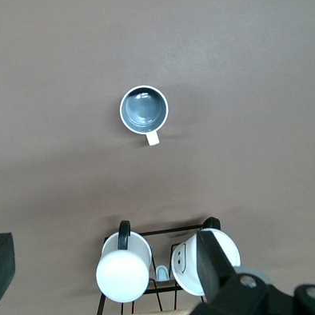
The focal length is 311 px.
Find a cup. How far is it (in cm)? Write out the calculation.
Position in the image: (145, 108)
Opposite edges: (132, 131), (160, 92)
Span in the image = √((160 - 132)² + (131 - 92)²) = 48 px
True span ≈ 9.1 cm
Depth = focal length · true span / span in the image = 311 · 9.1 / 48 = 59.0 cm
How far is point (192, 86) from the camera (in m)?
0.613
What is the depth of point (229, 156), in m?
0.621
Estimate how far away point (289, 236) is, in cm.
62.9
